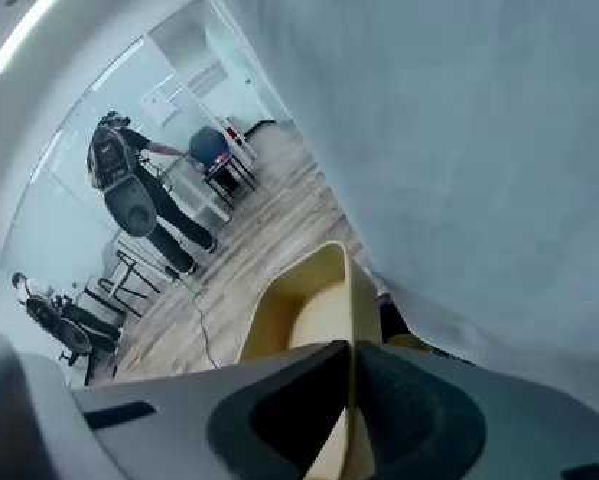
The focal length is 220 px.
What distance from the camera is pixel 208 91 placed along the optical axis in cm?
453.5

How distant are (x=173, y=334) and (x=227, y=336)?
0.762 metres

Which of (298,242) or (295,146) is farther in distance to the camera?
(295,146)

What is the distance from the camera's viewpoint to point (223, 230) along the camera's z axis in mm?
2158

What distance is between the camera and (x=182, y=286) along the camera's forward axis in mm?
2009

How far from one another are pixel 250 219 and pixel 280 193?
13.47 inches

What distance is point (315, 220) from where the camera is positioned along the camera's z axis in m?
1.293

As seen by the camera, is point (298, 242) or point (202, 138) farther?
point (202, 138)

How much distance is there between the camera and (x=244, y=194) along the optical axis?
242.4 centimetres

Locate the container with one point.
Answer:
(298, 313)

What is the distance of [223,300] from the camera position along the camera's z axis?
4.727 ft

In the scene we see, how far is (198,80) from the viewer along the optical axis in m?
4.333

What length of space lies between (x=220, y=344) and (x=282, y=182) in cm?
138.4

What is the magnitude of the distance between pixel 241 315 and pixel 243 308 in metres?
0.043

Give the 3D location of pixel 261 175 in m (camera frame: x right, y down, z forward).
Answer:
(-0.438, -0.718, 2.463)

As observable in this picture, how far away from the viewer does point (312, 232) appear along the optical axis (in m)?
1.250

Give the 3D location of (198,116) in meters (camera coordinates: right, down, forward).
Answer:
(-1.360, -1.545, 2.586)
